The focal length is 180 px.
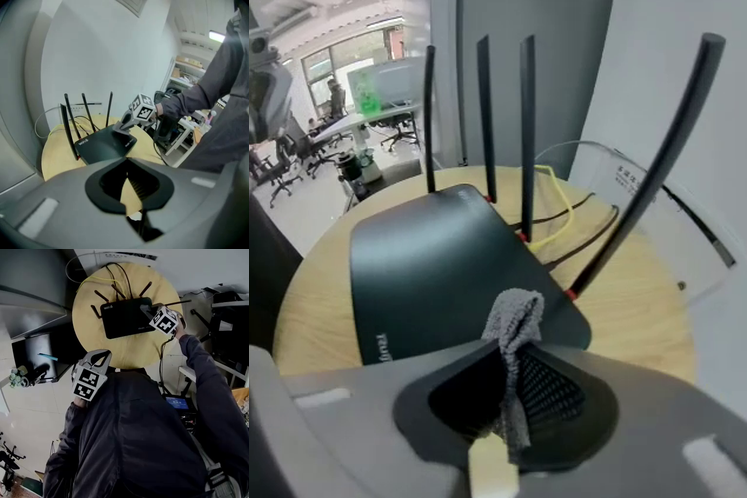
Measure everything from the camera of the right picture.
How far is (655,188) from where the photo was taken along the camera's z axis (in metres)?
0.067

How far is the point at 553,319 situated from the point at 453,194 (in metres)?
0.193

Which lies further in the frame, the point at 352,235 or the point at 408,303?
the point at 352,235

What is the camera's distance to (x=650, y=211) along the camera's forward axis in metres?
0.241

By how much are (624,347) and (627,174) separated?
0.297 meters

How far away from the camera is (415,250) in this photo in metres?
0.173

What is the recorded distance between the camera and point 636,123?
0.224 meters

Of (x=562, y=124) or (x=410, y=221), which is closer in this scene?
(x=410, y=221)

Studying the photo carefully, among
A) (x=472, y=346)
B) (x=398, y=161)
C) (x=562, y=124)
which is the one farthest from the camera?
(x=398, y=161)

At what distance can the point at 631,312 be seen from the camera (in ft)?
0.576

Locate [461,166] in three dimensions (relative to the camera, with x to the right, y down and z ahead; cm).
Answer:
(-9.5, -21.2, 43.2)

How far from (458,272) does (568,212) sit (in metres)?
0.208

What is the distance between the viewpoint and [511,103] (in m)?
0.361

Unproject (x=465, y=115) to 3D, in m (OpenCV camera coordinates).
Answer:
(-0.077, -0.298, 0.345)

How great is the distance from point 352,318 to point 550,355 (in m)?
0.218

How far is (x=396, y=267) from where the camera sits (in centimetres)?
16.0

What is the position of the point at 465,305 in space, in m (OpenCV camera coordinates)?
(-0.027, 0.046, 0.139)

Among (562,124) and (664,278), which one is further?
(562,124)

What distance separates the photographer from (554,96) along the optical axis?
1.276 ft

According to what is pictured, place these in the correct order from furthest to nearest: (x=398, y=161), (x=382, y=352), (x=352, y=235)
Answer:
1. (x=398, y=161)
2. (x=352, y=235)
3. (x=382, y=352)

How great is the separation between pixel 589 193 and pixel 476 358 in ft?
1.124

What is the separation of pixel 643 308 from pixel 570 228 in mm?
152

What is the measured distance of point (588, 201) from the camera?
11.97 inches
